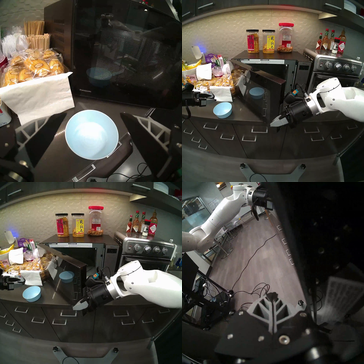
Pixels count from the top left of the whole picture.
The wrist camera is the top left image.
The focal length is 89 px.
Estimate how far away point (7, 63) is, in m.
0.263
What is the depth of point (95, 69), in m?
0.271
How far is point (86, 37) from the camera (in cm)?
21.8
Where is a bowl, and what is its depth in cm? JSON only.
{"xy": [91, 134], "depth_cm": 23.0}
